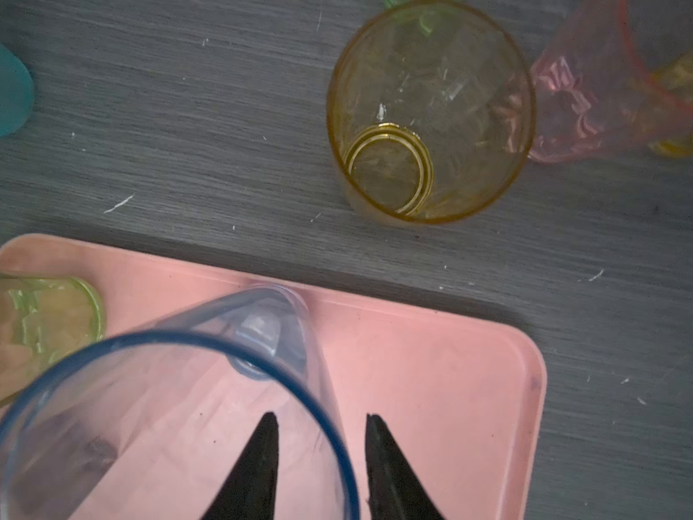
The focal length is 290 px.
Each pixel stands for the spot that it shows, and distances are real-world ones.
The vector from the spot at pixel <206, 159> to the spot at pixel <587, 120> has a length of 227 mm.
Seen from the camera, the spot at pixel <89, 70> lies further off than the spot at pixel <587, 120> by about 36 mm.
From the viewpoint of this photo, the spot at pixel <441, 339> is 210 mm away.
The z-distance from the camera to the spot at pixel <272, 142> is 204 mm.
